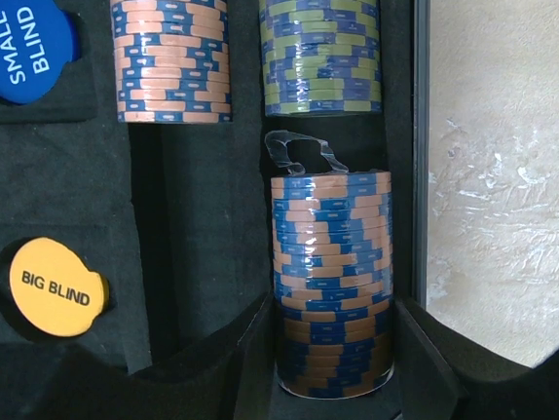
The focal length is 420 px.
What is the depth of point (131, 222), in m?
0.16
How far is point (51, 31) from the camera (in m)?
0.17
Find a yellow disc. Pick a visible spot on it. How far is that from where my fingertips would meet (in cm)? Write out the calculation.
Where the fingertips would meet: pixel (336, 298), depth ~ 14.6 cm
Yellow disc: pixel (57, 287), depth ~ 19.1 cm
Forward = object depth - fingertip depth = 19.1 - 14.6 = 4.5 cm
Right of the fingertips ~ -12.8 cm
Down from the fingertips ~ 0.7 cm
Straight-line distance = sqrt(forward**2 + right**2 + down**2) = sqrt(4.5**2 + (-12.8)**2 + 0.7**2) = 13.6 cm
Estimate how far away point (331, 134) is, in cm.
15.8
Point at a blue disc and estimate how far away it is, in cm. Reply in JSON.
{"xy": [20, 43], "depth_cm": 17.5}
